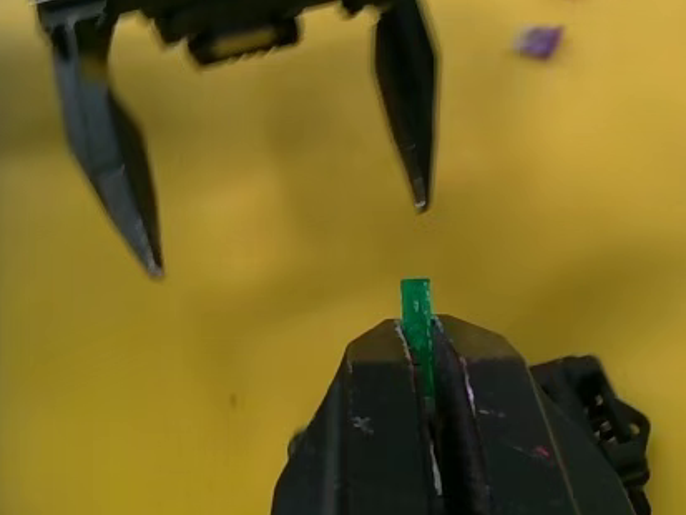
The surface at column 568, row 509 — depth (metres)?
approx. 0.06 m
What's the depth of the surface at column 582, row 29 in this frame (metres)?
approx. 0.30 m
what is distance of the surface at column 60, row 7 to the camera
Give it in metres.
approx. 0.18 m
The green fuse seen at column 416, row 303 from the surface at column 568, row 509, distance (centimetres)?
approx. 4 cm
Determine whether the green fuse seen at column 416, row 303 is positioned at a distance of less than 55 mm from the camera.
no
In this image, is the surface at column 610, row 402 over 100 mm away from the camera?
yes
